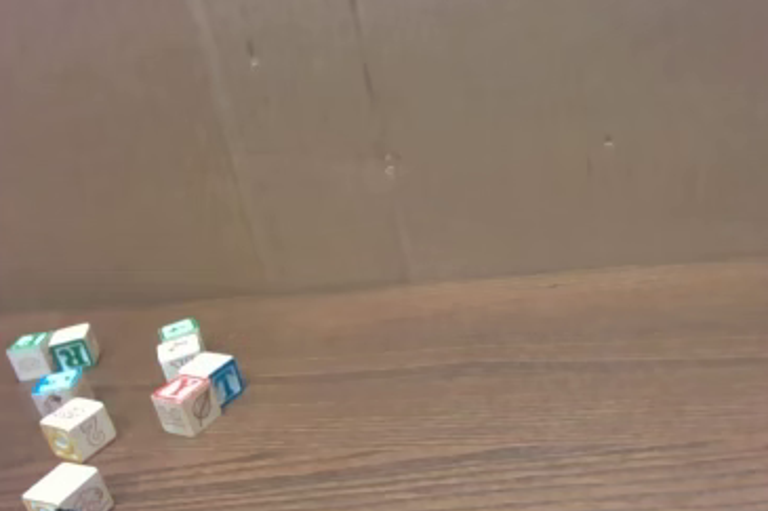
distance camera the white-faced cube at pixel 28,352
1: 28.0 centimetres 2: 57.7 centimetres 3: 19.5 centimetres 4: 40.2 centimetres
2
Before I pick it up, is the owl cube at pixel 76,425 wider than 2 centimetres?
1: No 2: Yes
2
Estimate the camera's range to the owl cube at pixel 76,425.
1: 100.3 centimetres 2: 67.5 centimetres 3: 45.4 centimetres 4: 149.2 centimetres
3
